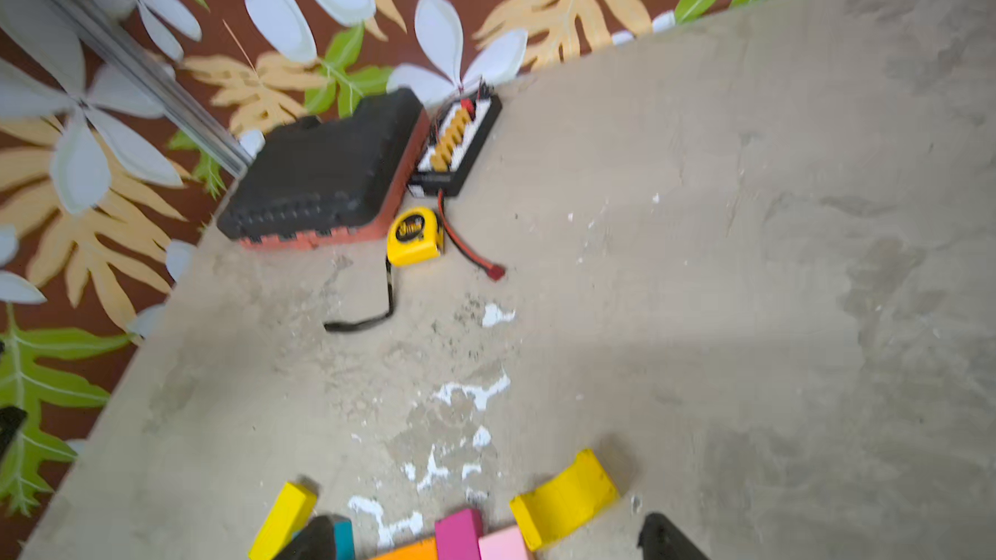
**Question:** If the yellow arch were packed so it is in the same image column as the yellow brick at <282, 523>, would that mean pushing it right?
**Answer:** no

**Question:** If the yellow brick at <282, 523> and the yellow arch were accidentally swapped, on which side of the yellow brick at <282, 523> would the yellow arch then be, right or left?
**Answer:** left

